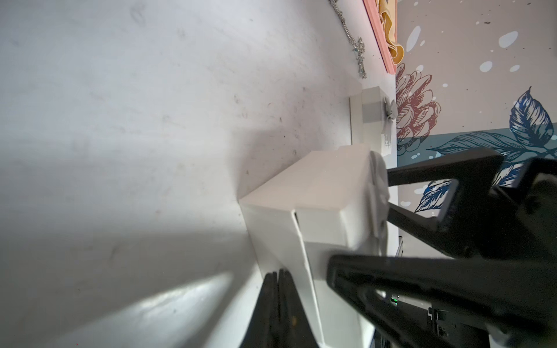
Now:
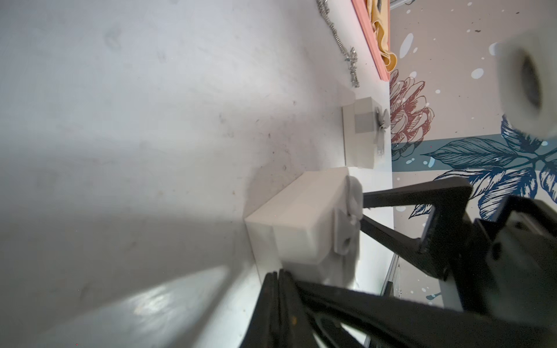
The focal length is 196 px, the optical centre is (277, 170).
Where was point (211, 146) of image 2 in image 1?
[226, 125]
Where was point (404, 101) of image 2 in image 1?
[411, 96]
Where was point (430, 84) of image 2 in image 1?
[437, 78]
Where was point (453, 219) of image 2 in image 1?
moved
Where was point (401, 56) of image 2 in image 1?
[408, 49]
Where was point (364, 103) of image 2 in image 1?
[371, 93]
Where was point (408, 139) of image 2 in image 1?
[414, 134]
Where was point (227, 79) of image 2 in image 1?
[242, 61]
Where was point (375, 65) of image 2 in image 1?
[382, 58]
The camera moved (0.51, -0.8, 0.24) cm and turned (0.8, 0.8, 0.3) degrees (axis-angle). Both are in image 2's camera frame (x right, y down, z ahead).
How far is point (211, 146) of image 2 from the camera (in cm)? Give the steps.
In image 1: (226, 125)
Lens distortion: small
With the camera's turn undone = (226, 125) rotated by (-0.8, -0.8, -0.3) degrees = (223, 128)
Shift in y = 128 - 146 = -18 px
Pixels from centre = 128 - 170 = -42 px
Depth = (focal length × move down - pixels from centre × move ahead) / shift = (196 × (-0.8) - (-42) × 0.24) / (-18) = (-156.8 - (-10.08)) / (-18) = -146.72 / (-18) = 8.2 cm
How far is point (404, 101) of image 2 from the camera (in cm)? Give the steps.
In image 1: (411, 96)
Lens distortion: small
With the camera's turn undone = (411, 96) rotated by (-0.8, -0.8, -0.3) degrees = (406, 99)
Shift in x = 406 - 404 = 2 px, too small to triangulate
Depth by eye ≈ 61.4 cm
